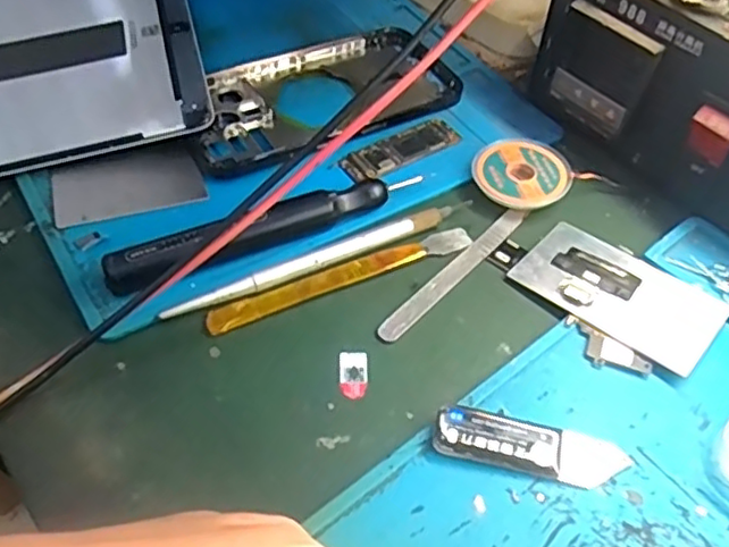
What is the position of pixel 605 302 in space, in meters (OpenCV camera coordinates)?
(0.099, 0.012, 0.286)

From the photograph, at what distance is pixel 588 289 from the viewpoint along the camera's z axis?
290 millimetres

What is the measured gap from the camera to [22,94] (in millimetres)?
366

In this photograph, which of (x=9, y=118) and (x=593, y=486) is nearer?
(x=593, y=486)

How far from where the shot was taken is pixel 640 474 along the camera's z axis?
24.2 cm

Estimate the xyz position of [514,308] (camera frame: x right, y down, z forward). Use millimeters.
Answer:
(62, 14, 289)

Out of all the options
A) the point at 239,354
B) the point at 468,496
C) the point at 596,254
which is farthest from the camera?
the point at 596,254

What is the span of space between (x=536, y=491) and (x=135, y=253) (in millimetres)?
174

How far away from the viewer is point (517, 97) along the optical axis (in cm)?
37.1

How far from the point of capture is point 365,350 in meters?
0.274

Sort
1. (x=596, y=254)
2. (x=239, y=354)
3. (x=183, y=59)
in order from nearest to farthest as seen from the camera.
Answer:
1. (x=239, y=354)
2. (x=596, y=254)
3. (x=183, y=59)

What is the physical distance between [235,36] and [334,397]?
0.232 meters

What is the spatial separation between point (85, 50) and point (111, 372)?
0.634ft

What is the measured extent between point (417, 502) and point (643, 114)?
0.660 feet

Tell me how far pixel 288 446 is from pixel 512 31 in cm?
27.9

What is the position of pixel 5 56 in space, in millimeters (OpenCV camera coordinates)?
(-191, -115, 370)

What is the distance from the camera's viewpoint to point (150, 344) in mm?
272

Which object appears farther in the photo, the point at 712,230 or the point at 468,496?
the point at 712,230

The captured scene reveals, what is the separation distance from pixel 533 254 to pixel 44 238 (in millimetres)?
213

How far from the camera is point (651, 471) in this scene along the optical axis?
0.243 m

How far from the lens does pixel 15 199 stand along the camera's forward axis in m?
0.313

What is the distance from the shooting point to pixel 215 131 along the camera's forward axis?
336 millimetres
